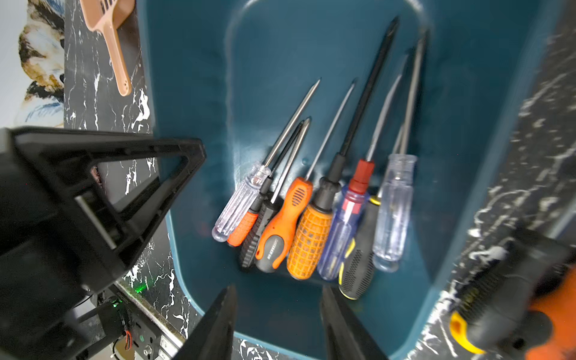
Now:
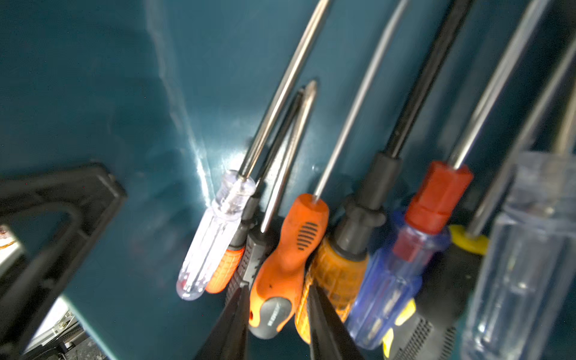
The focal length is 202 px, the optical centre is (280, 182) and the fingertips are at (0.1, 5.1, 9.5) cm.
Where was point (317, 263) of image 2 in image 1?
[303, 220]
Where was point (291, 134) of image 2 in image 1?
[293, 146]
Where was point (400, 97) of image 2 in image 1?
[346, 129]
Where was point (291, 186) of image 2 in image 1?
[290, 176]
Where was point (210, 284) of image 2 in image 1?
[233, 236]
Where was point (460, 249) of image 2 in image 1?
[372, 203]
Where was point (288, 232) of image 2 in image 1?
[287, 198]
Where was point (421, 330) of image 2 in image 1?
[357, 255]
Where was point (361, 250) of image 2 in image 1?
[328, 207]
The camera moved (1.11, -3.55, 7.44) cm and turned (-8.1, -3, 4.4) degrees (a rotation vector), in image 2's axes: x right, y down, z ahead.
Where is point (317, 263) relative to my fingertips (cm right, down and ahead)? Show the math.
Match in image 1: (303, 220)
Lens distortion: small
With the camera's turn undone = (303, 220) rotated by (8.1, 3, -4.4) degrees = (315, 189)
Parallax in y = 189 - 263 = -74 px
Pixels from centre = 189 - 182 = 7 px
Depth = (focal length * move down - pixels from centre * move ahead) / parallax = (202 * (-3.55) - 7 * 7.44) / (-74) = (-717.1 - 52.08) / (-74) = -769.18 / (-74) = 10.4 cm
Right of the camera ~ 1.9 cm
Down from the camera ~ 3.9 cm
From the fingertips = (right, down, depth) - fingertips = (1.9, 3.9, 10.4) - (0.1, 5.1, 9.5) = (1.8, -1.2, 0.9) cm
Between the fingers? maybe
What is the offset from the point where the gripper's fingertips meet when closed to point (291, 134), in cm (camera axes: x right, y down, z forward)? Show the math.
Match in image 1: (293, 146)
Lens distortion: small, but non-square pixels can throw off triangulation
Depth by eye ~ 9.2 cm
Right of the camera ~ 0.5 cm
Down from the camera ~ -2.0 cm
From the fingertips = (right, down, depth) - fingertips = (0.5, -2.0, 9.2) - (0.1, 5.1, 9.5) = (0.4, -7.1, -0.3) cm
Between the fingers? no
